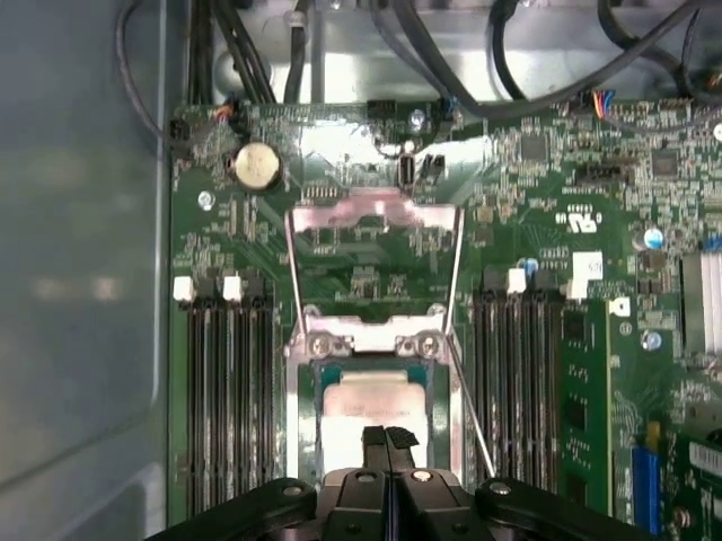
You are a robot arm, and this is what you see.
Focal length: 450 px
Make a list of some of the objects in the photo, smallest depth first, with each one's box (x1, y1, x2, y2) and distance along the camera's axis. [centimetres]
black cable: [391, 0, 704, 119], 15.2 cm
black cable: [114, 0, 192, 150], 16.2 cm
green circuit board: [169, 101, 722, 523], 18.0 cm
blue connector: [632, 447, 661, 535], 18.4 cm
black cable: [597, 0, 690, 97], 18.8 cm
metal CPU socket bracket: [284, 188, 472, 478], 19.1 cm
black memory slot: [520, 293, 537, 484], 19.1 cm
black memory slot: [508, 295, 525, 480], 19.2 cm
blue connector: [704, 234, 722, 251], 19.4 cm
black memory slot: [187, 308, 205, 516], 19.4 cm
black memory slot: [234, 309, 253, 494], 19.4 cm
black memory slot: [256, 302, 275, 484], 19.5 cm
black cable: [490, 0, 527, 100], 20.5 cm
black cable: [215, 0, 275, 104], 21.2 cm
black cable: [211, 0, 262, 104], 21.2 cm
black cable: [370, 0, 449, 97], 21.5 cm
black cable: [283, 0, 309, 104], 21.6 cm

